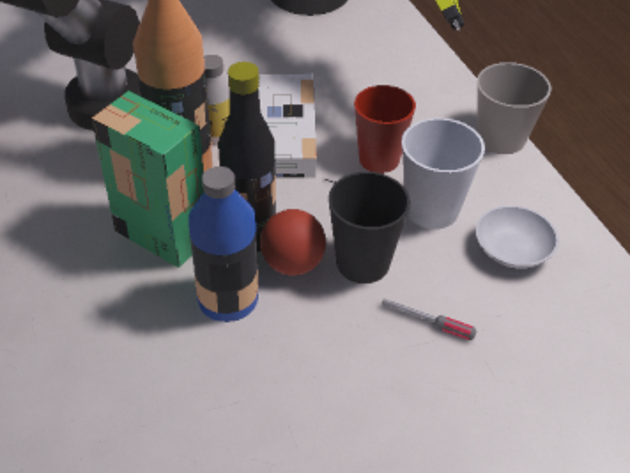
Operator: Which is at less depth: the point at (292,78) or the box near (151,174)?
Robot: box near (151,174)
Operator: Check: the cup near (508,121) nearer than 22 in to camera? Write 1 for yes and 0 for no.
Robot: 0
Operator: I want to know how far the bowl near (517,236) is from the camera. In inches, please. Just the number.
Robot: 39.2
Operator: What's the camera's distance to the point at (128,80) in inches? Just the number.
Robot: 44.4
